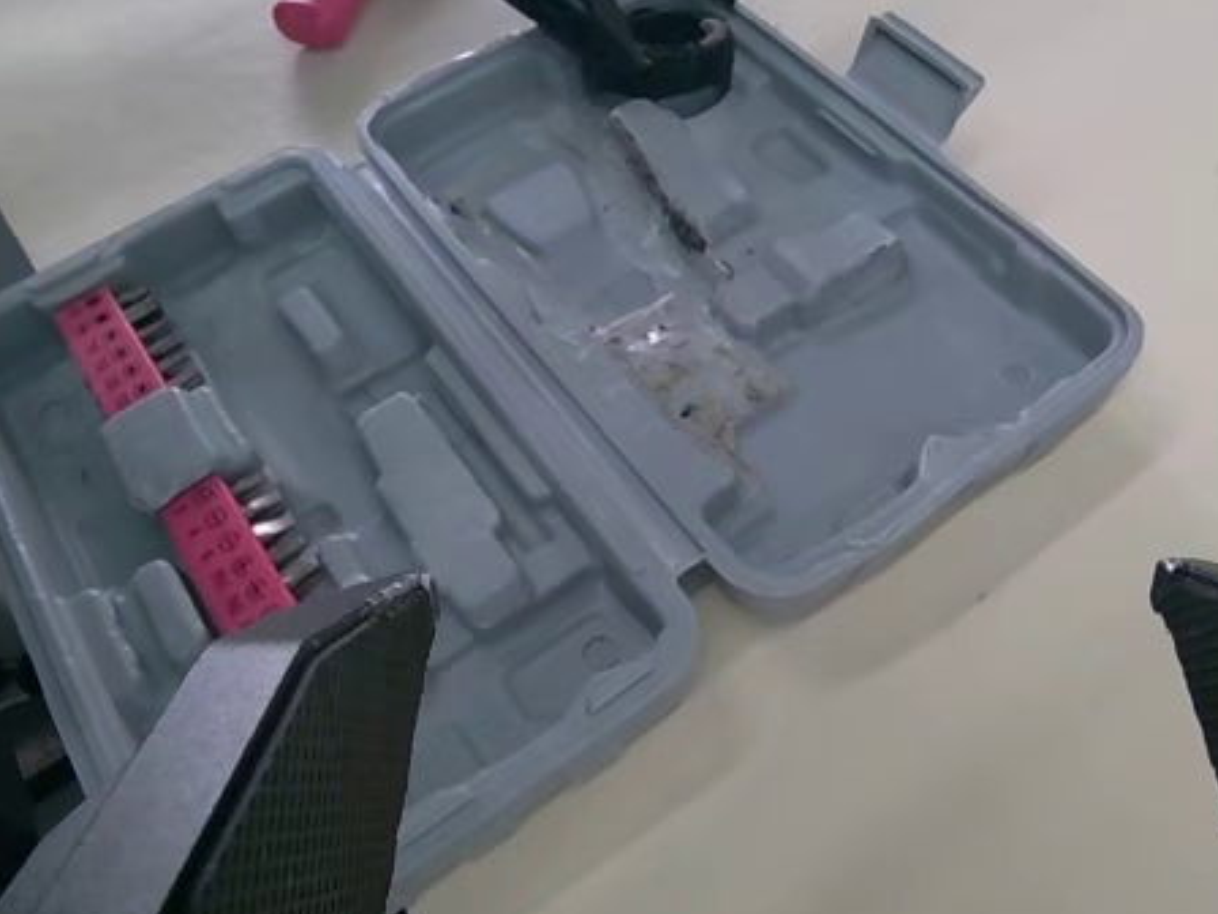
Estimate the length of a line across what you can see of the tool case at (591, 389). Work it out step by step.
True span ≈ 24.7 cm
Opposite edges: (44, 682), (975, 185)
Span in the image = sqrt((975 - 44)^2 + (682 - 185)^2) = 1055 px
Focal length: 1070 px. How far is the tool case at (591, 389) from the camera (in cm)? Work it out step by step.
Depth = focal length * true span / span in the image = 1070 * 24.7 / 1055 = 25.1 cm
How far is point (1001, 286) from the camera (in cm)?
27.2
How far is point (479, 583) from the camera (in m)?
0.230
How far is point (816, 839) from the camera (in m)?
0.215
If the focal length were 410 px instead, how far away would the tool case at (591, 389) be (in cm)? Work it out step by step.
Depth = focal length * true span / span in the image = 410 * 24.7 / 1055 = 9.6 cm
